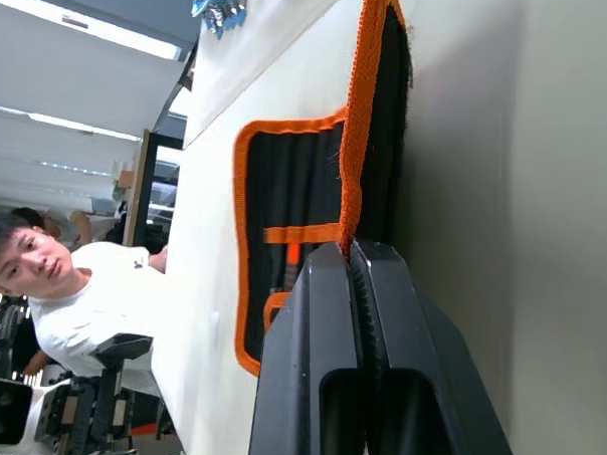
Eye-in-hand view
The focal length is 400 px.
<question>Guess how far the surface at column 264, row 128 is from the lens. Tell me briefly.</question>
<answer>Around 0.237 m.</answer>
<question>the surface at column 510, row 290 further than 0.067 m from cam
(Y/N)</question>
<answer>Y</answer>
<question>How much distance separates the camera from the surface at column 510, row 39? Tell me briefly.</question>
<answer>Maybe 0.117 m.</answer>
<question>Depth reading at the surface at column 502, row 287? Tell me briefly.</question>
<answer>0.111 m.</answer>
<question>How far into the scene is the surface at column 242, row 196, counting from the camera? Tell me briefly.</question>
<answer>0.239 m from the camera.</answer>
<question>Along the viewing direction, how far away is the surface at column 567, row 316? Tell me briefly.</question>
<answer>Estimated at 0.095 m.</answer>
